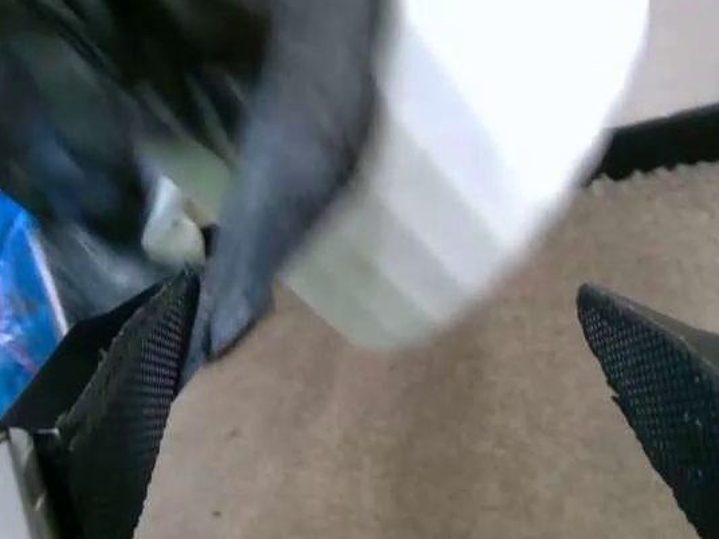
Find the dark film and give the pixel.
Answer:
[267,207]

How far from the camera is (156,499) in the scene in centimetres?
53.8

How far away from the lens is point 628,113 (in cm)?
50.6

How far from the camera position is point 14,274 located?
0.62 m

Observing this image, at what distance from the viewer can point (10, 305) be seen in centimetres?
62.3

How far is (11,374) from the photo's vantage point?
632 mm

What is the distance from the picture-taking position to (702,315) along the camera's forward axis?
407 mm

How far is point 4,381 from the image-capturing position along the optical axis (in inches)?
24.76

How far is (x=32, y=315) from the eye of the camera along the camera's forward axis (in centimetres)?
62.8

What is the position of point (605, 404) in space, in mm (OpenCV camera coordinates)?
(217, 90, 394)
